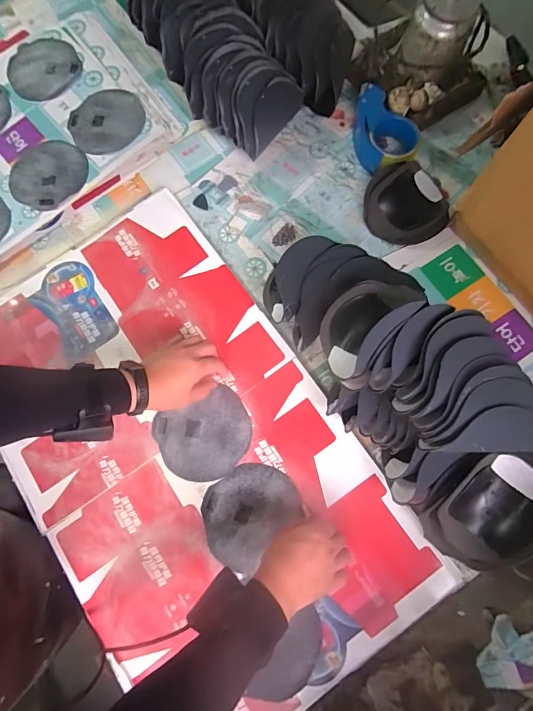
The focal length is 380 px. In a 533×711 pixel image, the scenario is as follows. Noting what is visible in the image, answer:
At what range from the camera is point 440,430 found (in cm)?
42.6

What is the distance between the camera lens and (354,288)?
0.508m

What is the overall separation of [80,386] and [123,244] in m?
0.350

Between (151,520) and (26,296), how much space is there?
17.43 inches

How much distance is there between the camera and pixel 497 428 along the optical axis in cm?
41.9

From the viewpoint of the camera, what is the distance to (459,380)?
1.364 feet

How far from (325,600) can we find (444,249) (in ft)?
1.965

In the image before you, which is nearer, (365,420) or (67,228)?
(365,420)

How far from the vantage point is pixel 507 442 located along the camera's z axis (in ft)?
1.426

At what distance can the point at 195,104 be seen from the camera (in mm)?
708

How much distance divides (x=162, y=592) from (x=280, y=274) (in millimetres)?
492

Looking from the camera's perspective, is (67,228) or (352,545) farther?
(67,228)

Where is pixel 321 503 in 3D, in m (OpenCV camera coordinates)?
(0.083, 0.224, 0.577)

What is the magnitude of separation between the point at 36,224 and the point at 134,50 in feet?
1.467

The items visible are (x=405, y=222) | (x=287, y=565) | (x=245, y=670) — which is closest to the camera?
(x=245, y=670)

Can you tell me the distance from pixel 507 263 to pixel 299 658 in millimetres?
649

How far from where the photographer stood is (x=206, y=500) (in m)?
0.577

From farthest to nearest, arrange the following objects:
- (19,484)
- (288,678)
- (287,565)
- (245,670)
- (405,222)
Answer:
(405,222) > (19,484) > (288,678) > (287,565) > (245,670)

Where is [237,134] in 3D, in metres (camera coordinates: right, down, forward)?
(-0.051, -0.394, 0.678)

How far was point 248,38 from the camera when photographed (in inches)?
26.75

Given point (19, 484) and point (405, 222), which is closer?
point (19, 484)

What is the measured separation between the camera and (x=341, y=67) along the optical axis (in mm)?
694

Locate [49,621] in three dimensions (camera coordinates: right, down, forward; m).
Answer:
(-0.307, 0.377, 0.539)
